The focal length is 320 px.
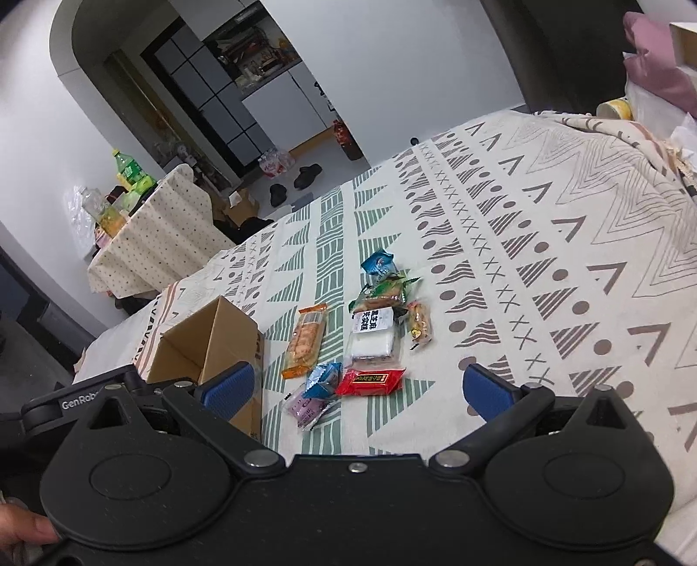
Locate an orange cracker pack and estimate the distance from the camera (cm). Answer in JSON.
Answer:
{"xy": [307, 340], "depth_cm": 39.4}

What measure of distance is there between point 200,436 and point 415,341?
10.76 inches

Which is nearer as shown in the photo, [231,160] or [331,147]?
[331,147]

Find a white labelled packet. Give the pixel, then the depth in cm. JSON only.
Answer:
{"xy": [375, 335], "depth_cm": 34.1}

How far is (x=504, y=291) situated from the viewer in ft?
1.026

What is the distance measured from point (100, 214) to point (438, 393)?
1128 millimetres

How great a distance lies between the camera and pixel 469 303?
12.91 inches

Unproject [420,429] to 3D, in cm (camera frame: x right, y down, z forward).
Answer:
(5.5, 12.6, 26.3)

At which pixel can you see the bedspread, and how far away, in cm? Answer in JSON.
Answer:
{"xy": [566, 270], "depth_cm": 27.8}

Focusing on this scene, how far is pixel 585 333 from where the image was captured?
229mm

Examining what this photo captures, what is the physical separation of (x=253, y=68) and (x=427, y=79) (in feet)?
6.383

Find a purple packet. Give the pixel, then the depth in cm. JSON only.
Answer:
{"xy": [305, 403], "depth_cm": 32.0}

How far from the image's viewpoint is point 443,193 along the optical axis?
483 millimetres

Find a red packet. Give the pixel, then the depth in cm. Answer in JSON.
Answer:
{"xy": [370, 381], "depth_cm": 30.7}

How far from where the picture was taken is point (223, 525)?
0.037m

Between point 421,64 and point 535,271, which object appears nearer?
point 535,271

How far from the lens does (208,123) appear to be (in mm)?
2855

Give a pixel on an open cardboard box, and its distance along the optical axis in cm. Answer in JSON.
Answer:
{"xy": [238, 335], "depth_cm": 40.9}

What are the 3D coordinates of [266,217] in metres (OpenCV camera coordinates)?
(-0.611, -0.455, 2.084)

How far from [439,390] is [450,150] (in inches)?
17.51

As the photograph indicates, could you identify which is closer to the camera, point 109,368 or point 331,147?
point 109,368

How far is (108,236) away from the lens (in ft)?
2.881

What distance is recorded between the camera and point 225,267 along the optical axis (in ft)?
2.469
